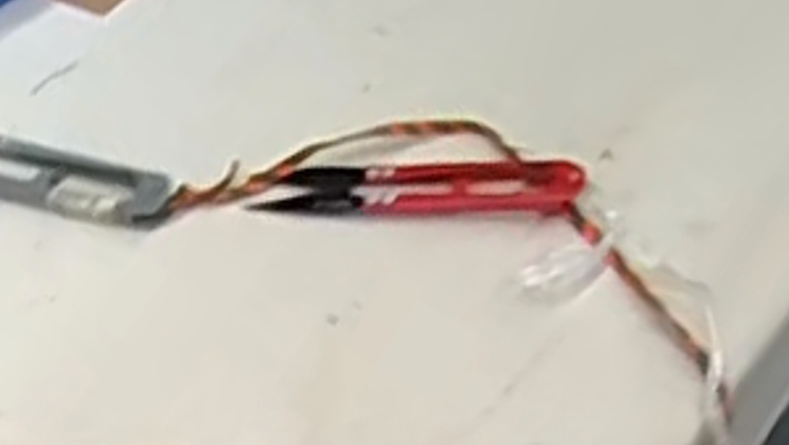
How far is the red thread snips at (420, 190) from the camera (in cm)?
47.4
